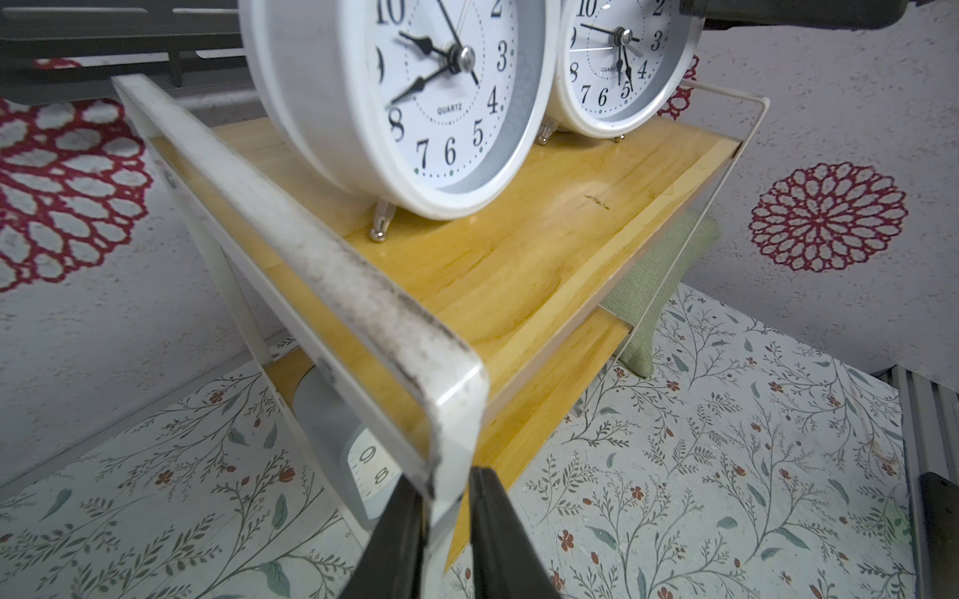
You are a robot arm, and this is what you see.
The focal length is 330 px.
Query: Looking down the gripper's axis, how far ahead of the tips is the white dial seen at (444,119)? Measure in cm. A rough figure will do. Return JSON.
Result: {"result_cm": 6}
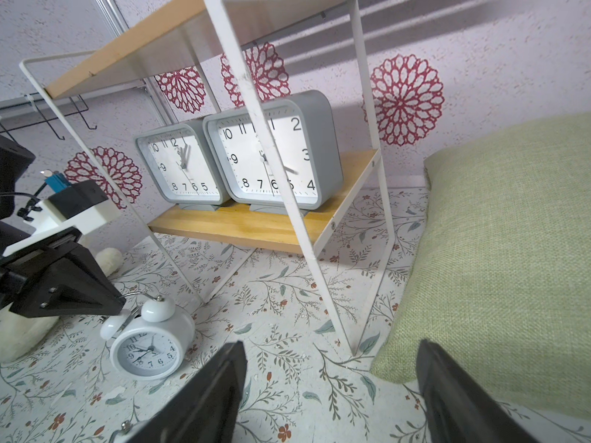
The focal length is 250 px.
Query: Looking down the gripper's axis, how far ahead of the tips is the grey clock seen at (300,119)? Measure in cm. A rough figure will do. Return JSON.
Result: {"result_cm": 16}
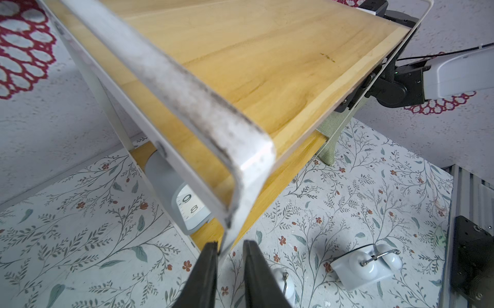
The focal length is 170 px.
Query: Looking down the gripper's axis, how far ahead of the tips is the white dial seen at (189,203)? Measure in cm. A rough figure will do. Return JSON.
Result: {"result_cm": 6}
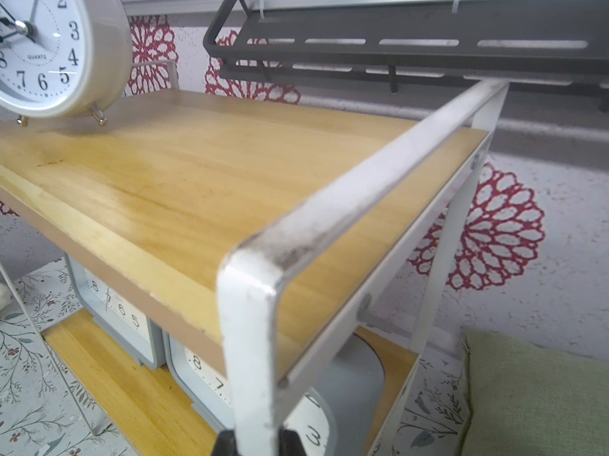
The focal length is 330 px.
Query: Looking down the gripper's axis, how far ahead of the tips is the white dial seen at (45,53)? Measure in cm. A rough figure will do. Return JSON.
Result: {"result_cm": 14}
